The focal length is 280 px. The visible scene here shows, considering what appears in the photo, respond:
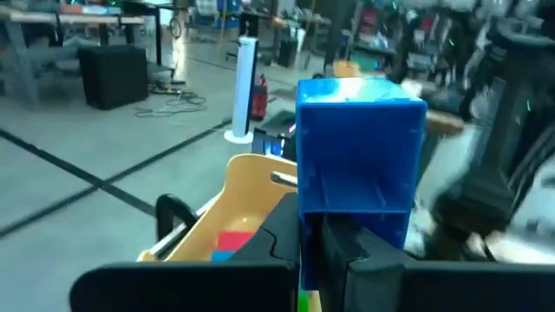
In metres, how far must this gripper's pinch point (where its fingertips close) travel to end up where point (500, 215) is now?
0.396

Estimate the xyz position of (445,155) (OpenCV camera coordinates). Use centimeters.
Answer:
(97.6, -1.6, 164.1)

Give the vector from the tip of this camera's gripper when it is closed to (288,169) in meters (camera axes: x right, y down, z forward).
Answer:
(0.004, -0.001, 0.342)

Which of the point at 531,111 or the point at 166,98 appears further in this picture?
the point at 166,98

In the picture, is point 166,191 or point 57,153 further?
point 57,153

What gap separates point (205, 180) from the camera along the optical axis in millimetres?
2057

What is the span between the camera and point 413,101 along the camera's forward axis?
0.073 meters

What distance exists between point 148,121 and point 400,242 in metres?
3.045

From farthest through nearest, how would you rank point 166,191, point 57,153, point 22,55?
point 22,55, point 57,153, point 166,191

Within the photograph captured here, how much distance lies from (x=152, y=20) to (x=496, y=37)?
4174 mm

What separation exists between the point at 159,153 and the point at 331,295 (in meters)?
2.441

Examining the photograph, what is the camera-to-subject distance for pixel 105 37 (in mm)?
3033

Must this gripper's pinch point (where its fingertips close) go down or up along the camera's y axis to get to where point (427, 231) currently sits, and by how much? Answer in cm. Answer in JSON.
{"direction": "down", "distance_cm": 11.0}

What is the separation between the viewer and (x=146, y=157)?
2229 mm

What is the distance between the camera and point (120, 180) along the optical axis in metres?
1.917

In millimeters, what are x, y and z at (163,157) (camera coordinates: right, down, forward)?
(-937, -8, 2268)

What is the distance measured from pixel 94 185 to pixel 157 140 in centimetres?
74.3

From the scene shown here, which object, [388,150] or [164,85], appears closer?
[388,150]

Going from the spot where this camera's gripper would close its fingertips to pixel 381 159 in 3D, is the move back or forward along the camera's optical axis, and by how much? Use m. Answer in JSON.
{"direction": "back", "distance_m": 0.027}

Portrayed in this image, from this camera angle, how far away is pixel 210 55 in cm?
514.4

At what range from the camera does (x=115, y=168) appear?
6.661ft

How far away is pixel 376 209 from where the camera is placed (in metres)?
0.078

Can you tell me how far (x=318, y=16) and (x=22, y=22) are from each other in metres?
3.631

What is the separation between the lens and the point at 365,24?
289.2 centimetres

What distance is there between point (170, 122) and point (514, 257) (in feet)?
9.393

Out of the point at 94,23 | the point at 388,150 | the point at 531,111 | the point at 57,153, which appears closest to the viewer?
the point at 388,150

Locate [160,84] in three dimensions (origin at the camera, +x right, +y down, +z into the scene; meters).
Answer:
(-1.532, -0.955, 3.617)
